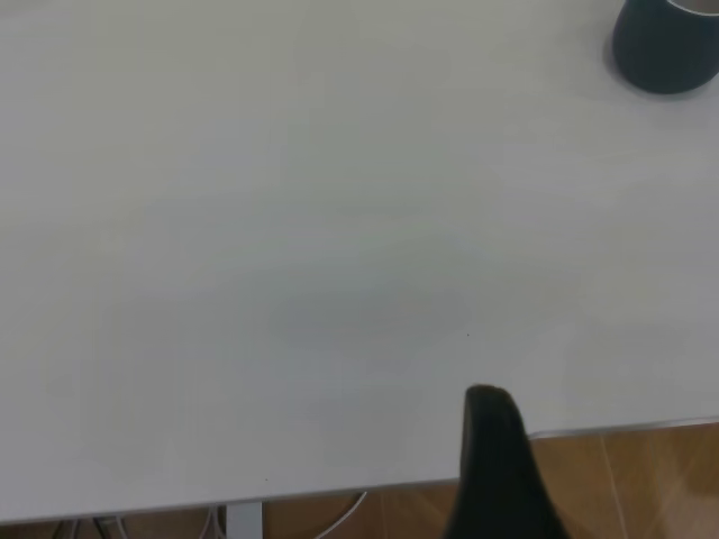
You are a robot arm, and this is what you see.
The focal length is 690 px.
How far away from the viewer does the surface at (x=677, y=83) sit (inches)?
22.0 in
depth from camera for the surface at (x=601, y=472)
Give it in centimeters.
135.7 cm
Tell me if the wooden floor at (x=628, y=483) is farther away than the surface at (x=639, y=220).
Yes
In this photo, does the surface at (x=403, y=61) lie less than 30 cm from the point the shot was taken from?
No
